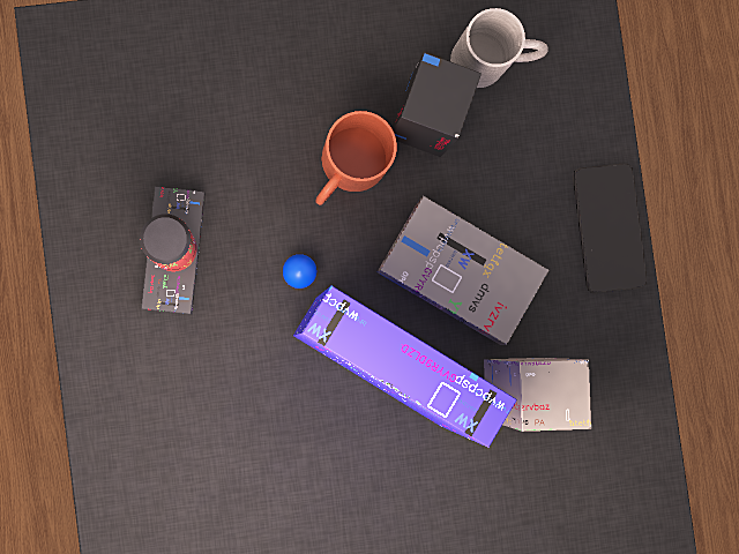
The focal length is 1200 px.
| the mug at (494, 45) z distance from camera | 1.45 meters |
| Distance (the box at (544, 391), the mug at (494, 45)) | 0.45 meters |
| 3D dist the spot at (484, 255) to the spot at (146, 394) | 0.43 meters |
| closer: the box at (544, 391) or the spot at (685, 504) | The box at (544, 391) |
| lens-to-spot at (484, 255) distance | 1.40 meters |
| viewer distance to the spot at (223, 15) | 1.43 meters |
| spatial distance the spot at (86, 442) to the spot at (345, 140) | 0.47 meters |
